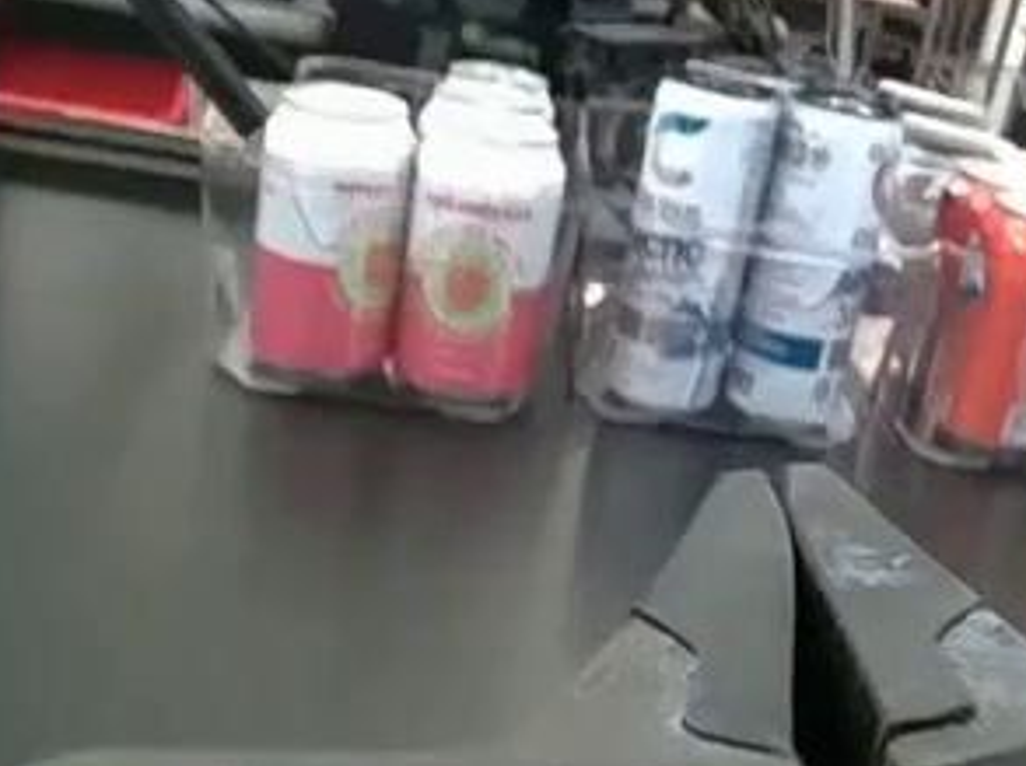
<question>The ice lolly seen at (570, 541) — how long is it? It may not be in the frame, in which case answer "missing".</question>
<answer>missing</answer>
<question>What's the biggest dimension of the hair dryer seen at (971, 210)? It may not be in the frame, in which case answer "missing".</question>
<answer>missing</answer>
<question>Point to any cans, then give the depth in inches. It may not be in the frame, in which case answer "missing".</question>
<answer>(428, 225), 19.5 inches</answer>
